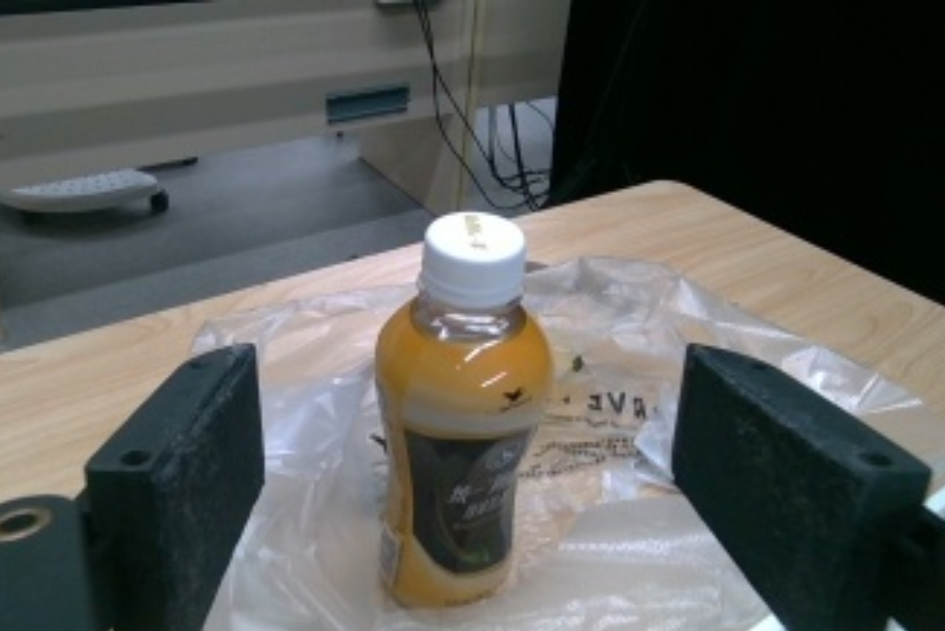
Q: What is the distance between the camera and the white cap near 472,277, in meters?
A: 0.175 meters
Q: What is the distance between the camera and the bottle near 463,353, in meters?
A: 0.187 meters
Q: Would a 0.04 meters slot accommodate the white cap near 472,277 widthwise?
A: yes
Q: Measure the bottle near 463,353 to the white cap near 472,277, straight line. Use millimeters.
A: 24 millimeters
